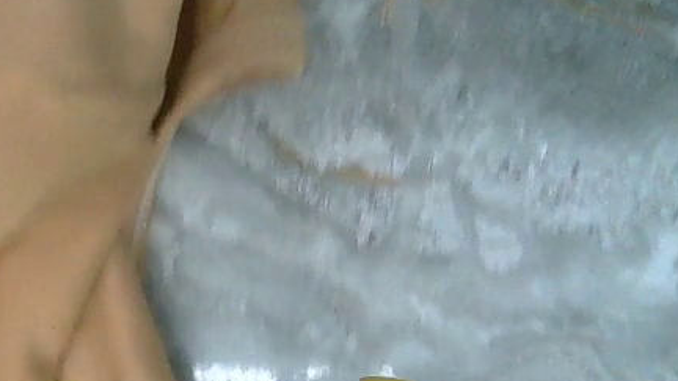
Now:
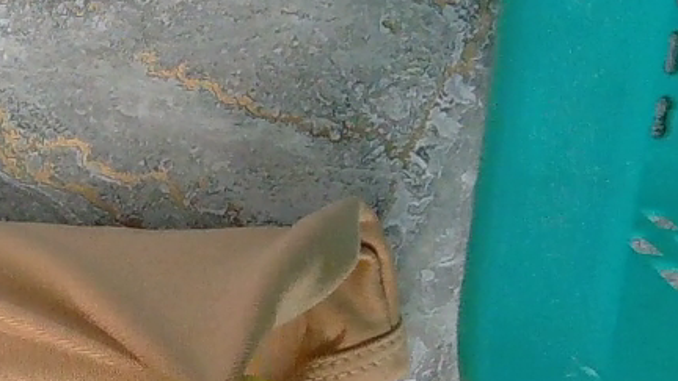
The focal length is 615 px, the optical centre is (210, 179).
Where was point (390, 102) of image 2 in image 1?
out of view
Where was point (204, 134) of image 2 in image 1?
out of view
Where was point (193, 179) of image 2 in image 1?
out of view
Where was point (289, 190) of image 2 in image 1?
out of view
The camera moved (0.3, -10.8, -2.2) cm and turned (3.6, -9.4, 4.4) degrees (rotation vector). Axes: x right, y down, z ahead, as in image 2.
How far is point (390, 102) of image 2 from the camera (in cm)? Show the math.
In image 1: out of view, so can't triangulate
Depth ≈ 15.6 cm
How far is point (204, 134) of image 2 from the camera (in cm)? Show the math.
In image 1: out of view, so can't triangulate
Depth ≈ 16.3 cm
